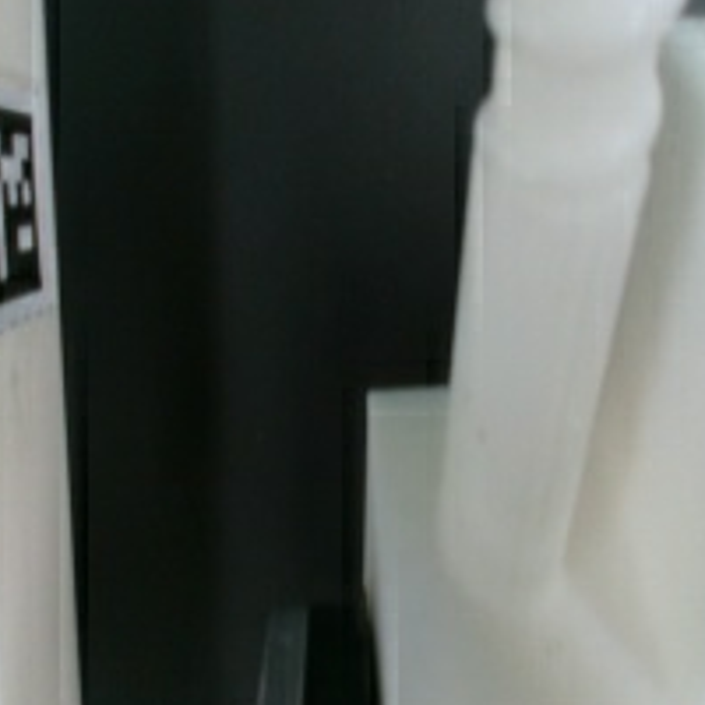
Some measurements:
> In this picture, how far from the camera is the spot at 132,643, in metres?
Somewhere near 0.131 m.
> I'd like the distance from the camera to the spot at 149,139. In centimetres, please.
12.0 cm or so.
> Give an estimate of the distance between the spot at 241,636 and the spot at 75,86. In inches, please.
Roughly 3.1 in in a straight line.
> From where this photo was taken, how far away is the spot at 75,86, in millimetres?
118 mm, roughly.
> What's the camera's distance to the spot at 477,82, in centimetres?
The spot at 477,82 sits about 12.2 cm away.
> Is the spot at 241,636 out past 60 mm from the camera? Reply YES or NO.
YES.
